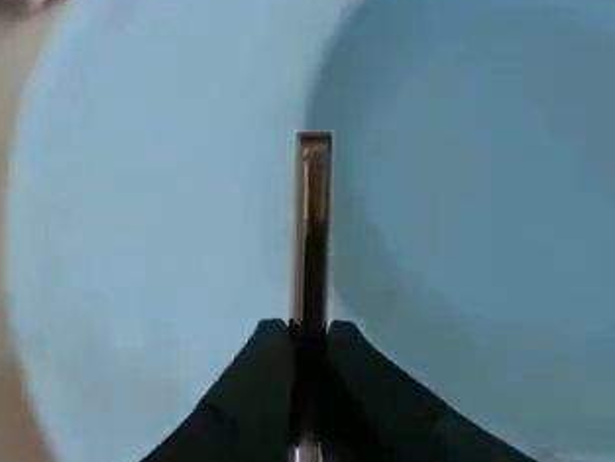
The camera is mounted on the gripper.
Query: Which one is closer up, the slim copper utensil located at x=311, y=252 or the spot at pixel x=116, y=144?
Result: The slim copper utensil located at x=311, y=252
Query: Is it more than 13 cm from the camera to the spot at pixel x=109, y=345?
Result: Yes
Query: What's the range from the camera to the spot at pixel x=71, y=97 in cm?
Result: 24.6 cm
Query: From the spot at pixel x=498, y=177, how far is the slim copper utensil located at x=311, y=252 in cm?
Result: 17.2 cm
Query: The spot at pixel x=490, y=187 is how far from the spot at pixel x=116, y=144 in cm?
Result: 14.6 cm
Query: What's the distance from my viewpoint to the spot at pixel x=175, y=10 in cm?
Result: 25.8 cm
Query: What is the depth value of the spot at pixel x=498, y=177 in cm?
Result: 25.6 cm
